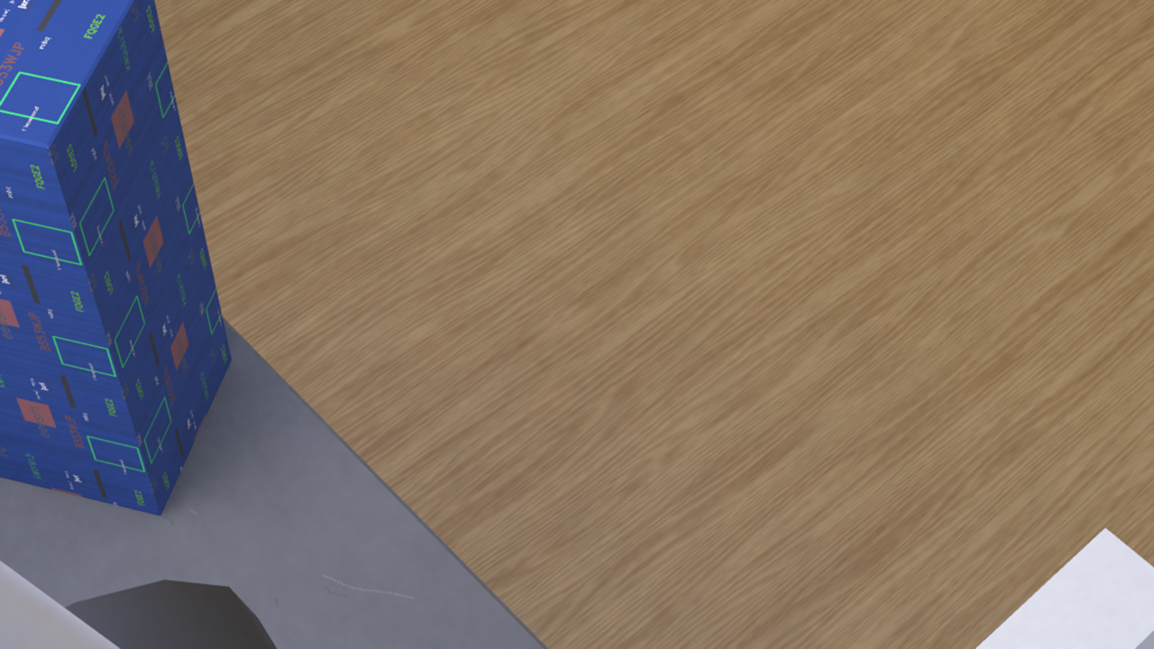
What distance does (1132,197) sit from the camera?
1.937 meters

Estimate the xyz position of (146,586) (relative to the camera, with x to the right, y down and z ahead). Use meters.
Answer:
(-0.097, 0.059, 0.415)

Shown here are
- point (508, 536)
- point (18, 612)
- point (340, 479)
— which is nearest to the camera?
point (18, 612)

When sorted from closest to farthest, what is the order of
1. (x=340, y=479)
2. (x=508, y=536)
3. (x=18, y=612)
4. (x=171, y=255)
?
(x=18, y=612) < (x=171, y=255) < (x=340, y=479) < (x=508, y=536)

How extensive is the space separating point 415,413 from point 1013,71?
2.597 feet

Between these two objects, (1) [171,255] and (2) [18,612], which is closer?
(2) [18,612]

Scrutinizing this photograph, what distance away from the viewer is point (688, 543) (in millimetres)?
1674

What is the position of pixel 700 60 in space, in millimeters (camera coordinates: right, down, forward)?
(136, -292, 2040)

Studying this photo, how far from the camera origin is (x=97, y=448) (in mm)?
624

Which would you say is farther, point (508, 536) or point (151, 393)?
point (508, 536)

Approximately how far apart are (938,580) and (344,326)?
0.618 meters

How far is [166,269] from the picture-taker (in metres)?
0.604

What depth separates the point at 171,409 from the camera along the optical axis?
0.639m

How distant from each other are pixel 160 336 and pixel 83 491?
3.04 inches

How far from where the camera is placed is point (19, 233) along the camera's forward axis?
0.532 m

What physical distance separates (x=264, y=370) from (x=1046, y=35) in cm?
156.8

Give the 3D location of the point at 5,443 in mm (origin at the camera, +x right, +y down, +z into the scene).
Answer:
(-198, 41, 638)

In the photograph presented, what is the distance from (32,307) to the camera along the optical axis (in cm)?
56.3

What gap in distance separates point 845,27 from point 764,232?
320 mm

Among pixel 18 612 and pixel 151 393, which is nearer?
pixel 18 612

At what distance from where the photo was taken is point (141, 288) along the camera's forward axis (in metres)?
0.586

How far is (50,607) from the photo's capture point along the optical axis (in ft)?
1.031

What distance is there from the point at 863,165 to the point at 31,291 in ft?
4.866
